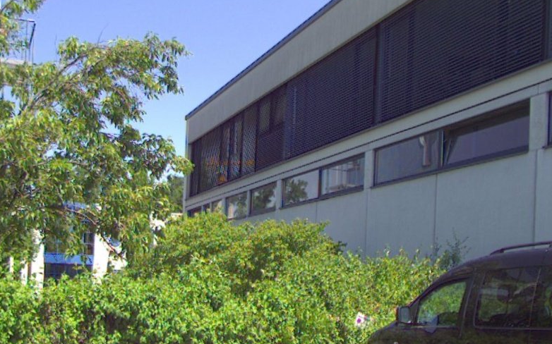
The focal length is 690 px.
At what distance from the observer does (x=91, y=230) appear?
10.9 metres

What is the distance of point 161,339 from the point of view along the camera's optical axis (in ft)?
26.7

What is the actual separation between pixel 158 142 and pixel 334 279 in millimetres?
3790

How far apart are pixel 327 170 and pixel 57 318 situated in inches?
554

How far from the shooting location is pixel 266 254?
18.1m

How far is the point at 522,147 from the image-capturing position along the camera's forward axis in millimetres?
13455

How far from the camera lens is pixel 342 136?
19.7 metres

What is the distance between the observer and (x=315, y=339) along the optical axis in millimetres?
9346

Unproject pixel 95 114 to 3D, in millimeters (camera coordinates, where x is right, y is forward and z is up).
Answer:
(-3345, 12830, 1031)

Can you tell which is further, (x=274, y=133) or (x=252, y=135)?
(x=252, y=135)

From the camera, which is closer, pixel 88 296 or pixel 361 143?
pixel 88 296

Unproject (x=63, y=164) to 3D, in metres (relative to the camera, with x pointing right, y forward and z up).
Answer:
(-3.23, 10.40, 0.12)

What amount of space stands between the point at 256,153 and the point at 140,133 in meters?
14.5

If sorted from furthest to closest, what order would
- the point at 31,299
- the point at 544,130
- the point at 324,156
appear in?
the point at 324,156 > the point at 544,130 > the point at 31,299

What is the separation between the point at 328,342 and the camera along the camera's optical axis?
9495 millimetres

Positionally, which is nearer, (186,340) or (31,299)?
(31,299)

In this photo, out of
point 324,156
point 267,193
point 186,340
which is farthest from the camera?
point 267,193

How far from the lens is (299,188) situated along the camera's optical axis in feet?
78.8

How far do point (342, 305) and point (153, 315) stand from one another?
2.90 meters

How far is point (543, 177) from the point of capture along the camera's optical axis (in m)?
12.9

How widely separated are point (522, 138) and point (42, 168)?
867 centimetres

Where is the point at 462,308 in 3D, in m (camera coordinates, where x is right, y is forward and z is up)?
(1.83, 6.98, -1.30)

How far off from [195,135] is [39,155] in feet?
73.5
